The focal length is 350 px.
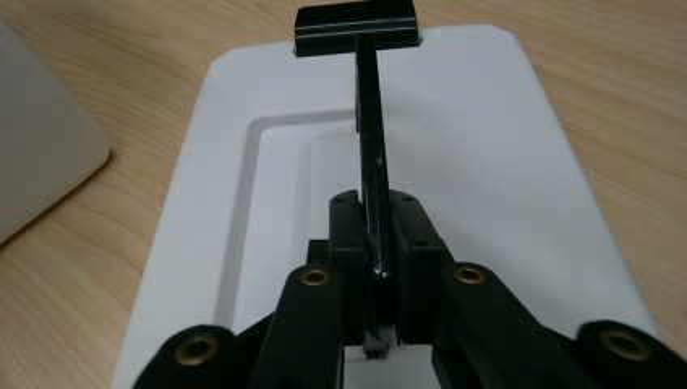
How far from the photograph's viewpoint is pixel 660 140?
0.18 metres

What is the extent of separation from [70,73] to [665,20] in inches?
15.59

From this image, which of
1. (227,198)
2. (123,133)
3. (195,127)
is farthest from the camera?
(123,133)

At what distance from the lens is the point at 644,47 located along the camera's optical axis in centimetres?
21.0

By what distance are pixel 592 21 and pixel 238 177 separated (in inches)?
9.39

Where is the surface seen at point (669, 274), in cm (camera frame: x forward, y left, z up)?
(15.5, -14.5, -3.5)

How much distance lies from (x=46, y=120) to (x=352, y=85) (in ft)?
0.49

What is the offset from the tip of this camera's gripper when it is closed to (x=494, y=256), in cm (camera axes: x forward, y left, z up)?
(2.5, -5.1, -1.6)

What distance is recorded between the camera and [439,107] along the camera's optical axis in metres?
0.18

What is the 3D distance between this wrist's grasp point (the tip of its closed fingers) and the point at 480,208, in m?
0.07

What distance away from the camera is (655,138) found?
7.23 inches

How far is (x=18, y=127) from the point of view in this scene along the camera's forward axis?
160mm

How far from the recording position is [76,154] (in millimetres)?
188

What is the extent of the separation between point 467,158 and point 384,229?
0.320 feet

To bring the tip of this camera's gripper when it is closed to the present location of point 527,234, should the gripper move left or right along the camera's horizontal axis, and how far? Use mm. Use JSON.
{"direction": "right", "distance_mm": 66}

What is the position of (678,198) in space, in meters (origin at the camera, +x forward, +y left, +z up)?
(0.169, -0.162, -0.001)

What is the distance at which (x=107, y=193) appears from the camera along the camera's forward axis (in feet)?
0.66

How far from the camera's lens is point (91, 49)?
25.9 centimetres

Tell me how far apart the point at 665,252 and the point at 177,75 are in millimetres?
291

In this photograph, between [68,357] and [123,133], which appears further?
[123,133]

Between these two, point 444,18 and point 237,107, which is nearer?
point 237,107

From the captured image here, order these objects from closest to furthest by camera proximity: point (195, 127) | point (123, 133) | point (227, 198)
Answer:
point (227, 198)
point (195, 127)
point (123, 133)

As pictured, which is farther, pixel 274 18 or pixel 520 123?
pixel 274 18

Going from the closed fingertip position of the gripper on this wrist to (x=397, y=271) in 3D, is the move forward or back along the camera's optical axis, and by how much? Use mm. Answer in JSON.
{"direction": "back", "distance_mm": 31}

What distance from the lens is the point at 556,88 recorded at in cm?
20.4

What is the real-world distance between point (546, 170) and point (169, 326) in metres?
0.17

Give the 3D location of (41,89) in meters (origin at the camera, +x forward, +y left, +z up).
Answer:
(0.161, 0.139, 0.049)
